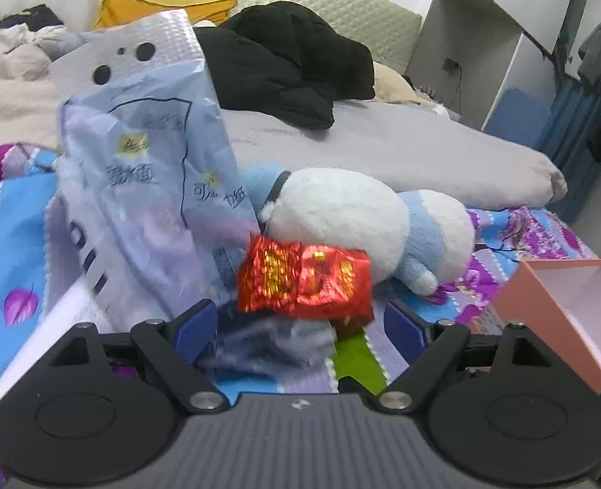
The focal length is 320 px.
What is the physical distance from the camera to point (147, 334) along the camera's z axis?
87mm

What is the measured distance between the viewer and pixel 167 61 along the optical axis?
220 millimetres

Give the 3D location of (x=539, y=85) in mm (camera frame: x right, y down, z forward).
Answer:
(1670, -1082, 1556)

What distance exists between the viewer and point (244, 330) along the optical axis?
0.21m

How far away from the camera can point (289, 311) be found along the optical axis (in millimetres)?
219

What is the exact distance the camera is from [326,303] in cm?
23.1

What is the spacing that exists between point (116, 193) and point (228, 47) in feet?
1.33

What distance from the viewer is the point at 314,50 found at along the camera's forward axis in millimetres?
627

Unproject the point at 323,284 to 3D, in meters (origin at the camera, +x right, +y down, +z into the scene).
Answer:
(0.017, 0.030, 0.235)

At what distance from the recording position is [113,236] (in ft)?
0.56

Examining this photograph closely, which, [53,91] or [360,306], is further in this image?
[53,91]

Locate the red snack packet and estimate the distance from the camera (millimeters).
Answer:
[305,280], 231 millimeters

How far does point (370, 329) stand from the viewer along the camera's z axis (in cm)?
29.9

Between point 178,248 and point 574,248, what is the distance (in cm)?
98.5

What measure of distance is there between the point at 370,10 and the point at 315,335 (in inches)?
73.08

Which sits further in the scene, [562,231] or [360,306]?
[562,231]

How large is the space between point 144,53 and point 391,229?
269mm

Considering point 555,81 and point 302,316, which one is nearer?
point 302,316
